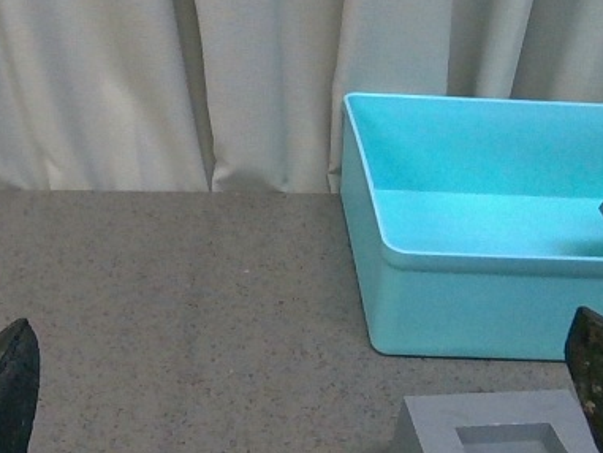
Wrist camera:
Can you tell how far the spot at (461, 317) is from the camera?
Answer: I'd estimate 43.2 centimeters.
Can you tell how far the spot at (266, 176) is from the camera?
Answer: I'd estimate 61.8 centimeters.
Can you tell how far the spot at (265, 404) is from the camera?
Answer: I'd estimate 41.5 centimeters.
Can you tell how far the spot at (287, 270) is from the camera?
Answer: I'd estimate 53.5 centimeters.
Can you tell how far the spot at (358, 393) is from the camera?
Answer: I'd estimate 42.9 centimeters.
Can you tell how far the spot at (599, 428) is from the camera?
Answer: I'd estimate 9.7 centimeters.
